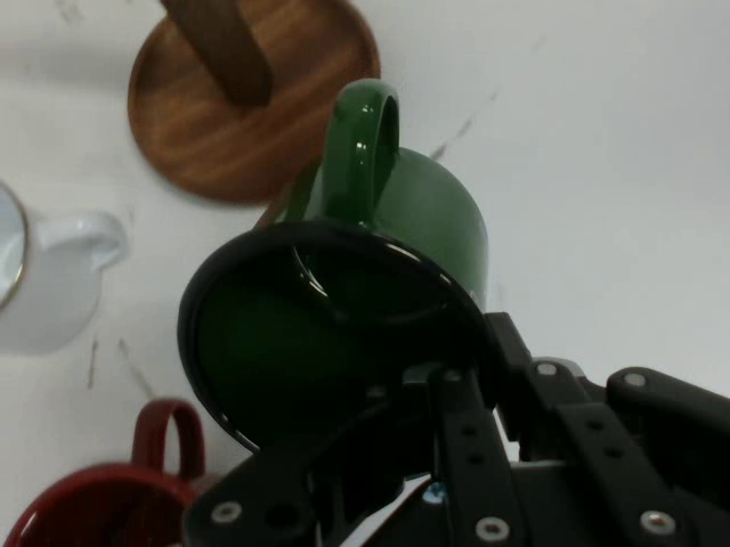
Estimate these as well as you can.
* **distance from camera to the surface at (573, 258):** 36.4 cm.
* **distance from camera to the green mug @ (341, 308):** 22.6 cm.
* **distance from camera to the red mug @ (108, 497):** 30.5 cm.
